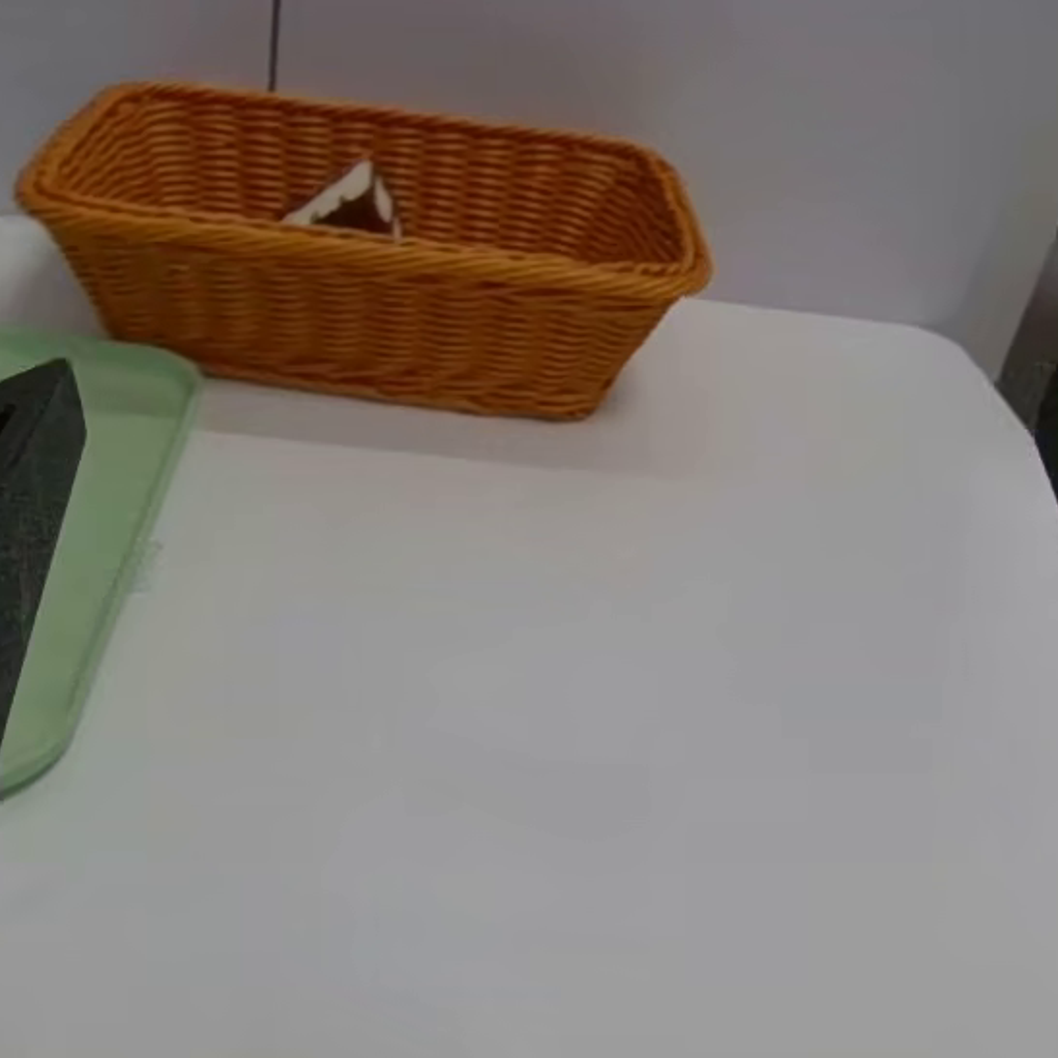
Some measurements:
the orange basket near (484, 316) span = 27 centimetres
